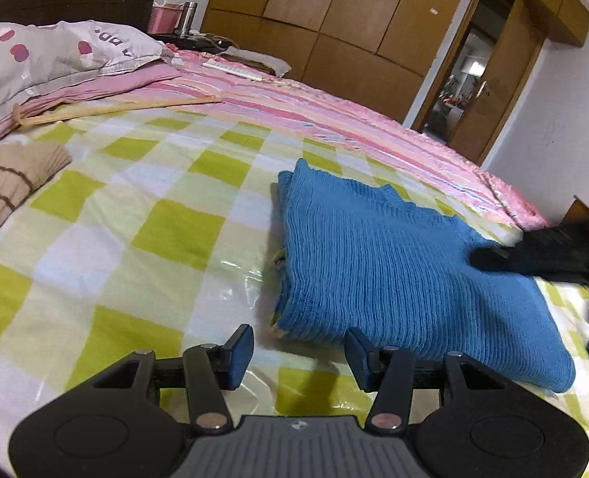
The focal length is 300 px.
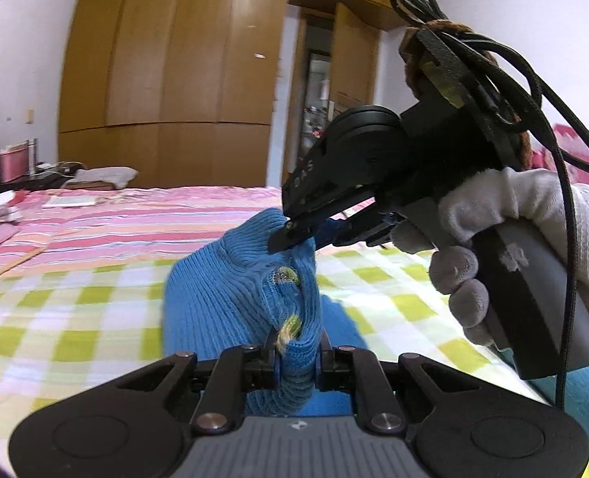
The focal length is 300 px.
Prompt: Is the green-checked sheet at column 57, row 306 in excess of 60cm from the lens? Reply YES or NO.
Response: NO.

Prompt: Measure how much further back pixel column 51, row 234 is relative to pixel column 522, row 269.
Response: 47.8cm.

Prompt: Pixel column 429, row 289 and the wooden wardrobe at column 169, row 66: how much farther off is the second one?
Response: 124.4cm.

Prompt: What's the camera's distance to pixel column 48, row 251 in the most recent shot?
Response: 49.5cm.

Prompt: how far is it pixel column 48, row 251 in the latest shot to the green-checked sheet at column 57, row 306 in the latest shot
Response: 29.5cm.

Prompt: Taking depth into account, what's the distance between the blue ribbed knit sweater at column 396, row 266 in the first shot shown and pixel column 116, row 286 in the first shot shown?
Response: 18.9cm.

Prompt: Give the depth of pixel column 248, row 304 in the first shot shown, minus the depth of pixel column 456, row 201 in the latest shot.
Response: 6.2cm.

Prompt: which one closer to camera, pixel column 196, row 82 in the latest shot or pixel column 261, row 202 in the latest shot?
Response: Pixel column 261, row 202 in the latest shot.

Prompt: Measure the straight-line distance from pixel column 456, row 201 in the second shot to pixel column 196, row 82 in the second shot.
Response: 218.8cm.

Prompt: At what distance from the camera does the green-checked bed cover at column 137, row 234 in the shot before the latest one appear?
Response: 18.5cm.

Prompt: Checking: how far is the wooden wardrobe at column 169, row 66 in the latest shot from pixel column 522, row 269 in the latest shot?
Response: 227.2cm.

